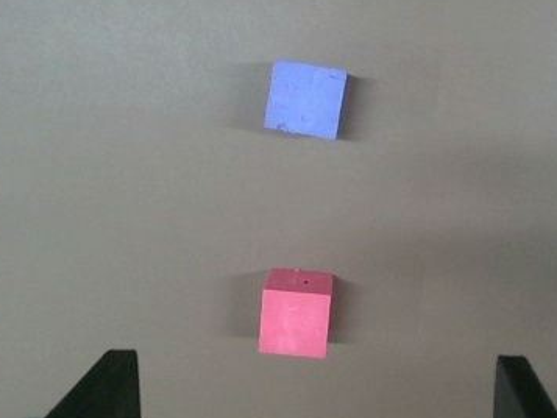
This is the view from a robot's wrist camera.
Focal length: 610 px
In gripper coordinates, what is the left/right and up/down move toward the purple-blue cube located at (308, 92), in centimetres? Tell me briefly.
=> Move the gripper 3cm to the left and 9cm up.
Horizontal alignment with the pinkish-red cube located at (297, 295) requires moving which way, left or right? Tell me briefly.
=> Left, I think.
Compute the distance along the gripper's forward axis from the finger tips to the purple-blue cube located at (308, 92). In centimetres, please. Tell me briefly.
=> Around 35cm forward.
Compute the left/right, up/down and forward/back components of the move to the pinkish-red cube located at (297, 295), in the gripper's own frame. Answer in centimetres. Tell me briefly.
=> Shift 4cm to the left, 9cm down and 36cm forward.
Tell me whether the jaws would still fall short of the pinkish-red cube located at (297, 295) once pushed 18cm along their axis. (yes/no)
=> Yes.
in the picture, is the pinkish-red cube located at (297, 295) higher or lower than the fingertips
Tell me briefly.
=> In the picture, the pinkish-red cube located at (297, 295) appears higher than the fingertips.
